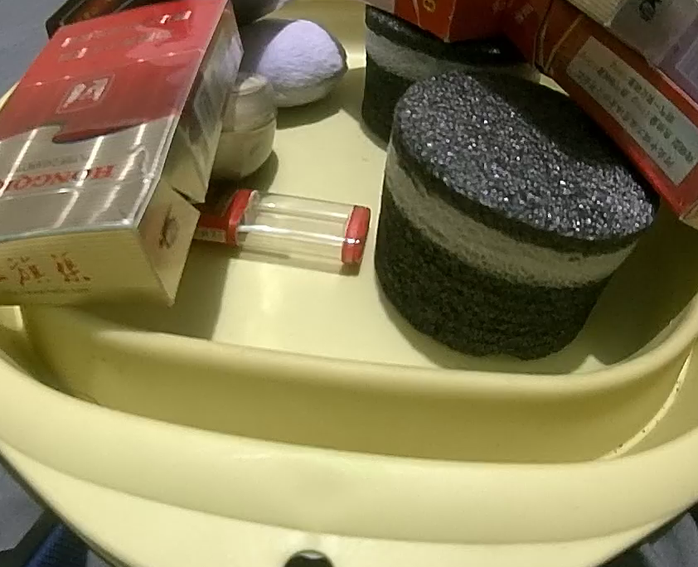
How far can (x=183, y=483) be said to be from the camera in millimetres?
68

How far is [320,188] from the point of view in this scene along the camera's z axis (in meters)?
0.18

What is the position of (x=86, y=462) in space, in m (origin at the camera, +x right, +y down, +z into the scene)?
(-0.042, 0.028, 0.070)

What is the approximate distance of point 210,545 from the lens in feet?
0.21

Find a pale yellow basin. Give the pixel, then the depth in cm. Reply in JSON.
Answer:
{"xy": [319, 462], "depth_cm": 6.8}

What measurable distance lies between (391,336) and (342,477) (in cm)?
7.5

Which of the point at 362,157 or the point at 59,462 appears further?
the point at 362,157

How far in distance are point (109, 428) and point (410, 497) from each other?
4.8 cm

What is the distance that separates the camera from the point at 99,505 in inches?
2.68

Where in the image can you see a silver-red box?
(87, 164)

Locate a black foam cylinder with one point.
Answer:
[510, 222]

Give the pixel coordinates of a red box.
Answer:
(642, 123)

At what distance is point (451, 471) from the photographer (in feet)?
0.23

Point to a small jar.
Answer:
(249,127)

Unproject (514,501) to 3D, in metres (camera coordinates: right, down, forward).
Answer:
(0.025, 0.032, 0.068)

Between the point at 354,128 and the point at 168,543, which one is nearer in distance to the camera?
the point at 168,543

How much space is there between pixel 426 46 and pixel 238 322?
0.11m

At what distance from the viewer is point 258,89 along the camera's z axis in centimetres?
14.8

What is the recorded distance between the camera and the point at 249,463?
68 millimetres

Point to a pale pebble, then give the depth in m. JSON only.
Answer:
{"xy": [298, 60], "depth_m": 0.184}

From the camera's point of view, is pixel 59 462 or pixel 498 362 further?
pixel 498 362

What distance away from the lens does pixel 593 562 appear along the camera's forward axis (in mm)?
66

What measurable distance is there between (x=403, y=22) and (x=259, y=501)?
0.16 meters
